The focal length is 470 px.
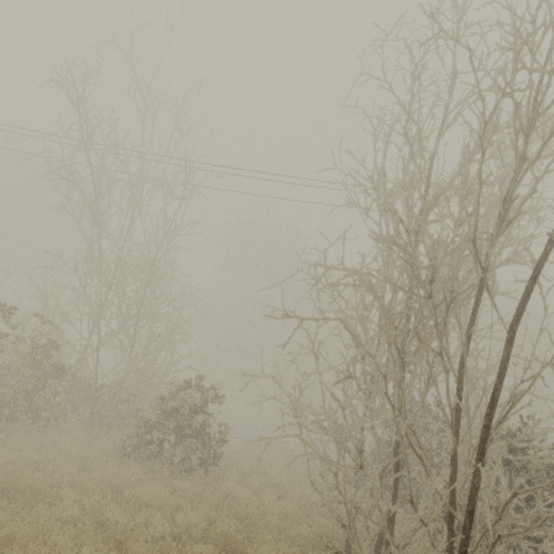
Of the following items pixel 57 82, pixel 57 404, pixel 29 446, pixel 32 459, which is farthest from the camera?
pixel 57 404

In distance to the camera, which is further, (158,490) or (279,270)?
(279,270)

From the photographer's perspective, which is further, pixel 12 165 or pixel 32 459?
pixel 12 165

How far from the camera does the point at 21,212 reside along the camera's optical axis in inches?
1361

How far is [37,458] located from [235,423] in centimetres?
2201

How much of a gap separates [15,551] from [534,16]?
910 centimetres

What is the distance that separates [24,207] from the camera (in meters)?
34.3

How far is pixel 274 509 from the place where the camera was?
11401 millimetres

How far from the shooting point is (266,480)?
1465cm

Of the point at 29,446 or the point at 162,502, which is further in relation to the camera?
the point at 29,446

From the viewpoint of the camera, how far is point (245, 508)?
1044 cm

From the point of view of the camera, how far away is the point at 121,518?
8325 mm

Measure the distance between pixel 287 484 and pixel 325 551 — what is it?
563 cm

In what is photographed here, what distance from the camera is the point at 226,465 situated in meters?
14.9

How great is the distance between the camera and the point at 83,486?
10347 mm

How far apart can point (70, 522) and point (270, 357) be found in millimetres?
30440

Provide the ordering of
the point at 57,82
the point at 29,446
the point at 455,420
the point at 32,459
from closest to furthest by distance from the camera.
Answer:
1. the point at 455,420
2. the point at 32,459
3. the point at 29,446
4. the point at 57,82

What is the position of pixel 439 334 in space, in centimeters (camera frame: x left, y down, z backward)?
(-180, 62, -508)

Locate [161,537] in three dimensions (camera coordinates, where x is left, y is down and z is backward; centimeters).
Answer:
(206, 468, -897)
